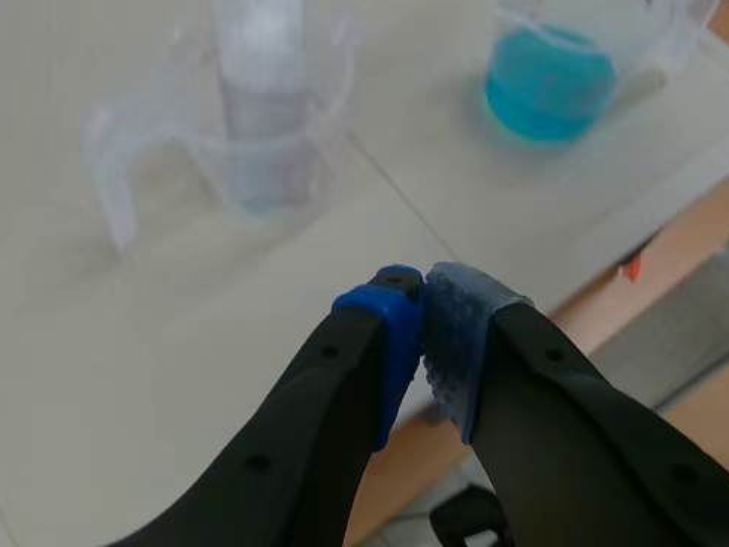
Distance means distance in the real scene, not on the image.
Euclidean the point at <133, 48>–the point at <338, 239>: 19.3cm
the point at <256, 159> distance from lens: 31.0cm
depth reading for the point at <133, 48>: 37.9cm
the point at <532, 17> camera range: 37.0cm
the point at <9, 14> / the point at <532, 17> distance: 34.3cm
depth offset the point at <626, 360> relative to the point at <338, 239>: 83.6cm
